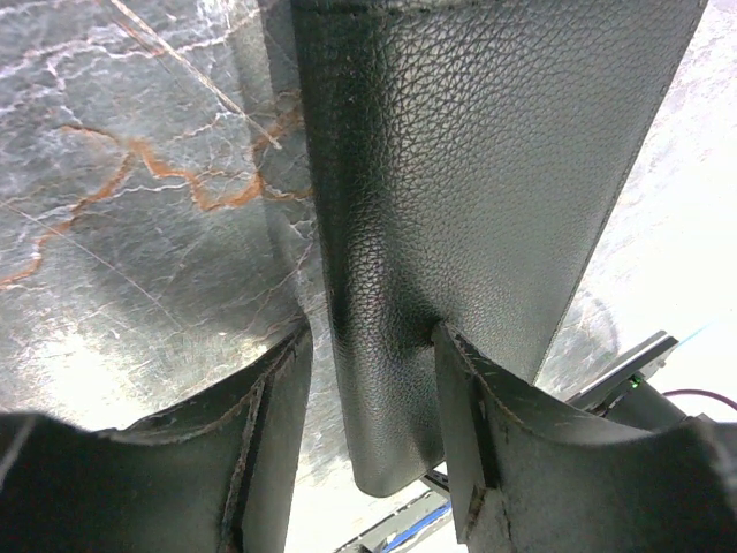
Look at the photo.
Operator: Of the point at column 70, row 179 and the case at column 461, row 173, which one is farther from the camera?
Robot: the case at column 461, row 173
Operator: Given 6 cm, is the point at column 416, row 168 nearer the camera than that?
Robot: no
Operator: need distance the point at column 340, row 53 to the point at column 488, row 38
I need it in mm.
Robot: 35 mm
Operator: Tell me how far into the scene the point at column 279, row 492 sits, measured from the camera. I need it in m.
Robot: 0.105 m
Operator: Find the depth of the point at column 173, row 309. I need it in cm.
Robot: 11.6 cm
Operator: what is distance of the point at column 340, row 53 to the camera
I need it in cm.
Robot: 8.6 cm
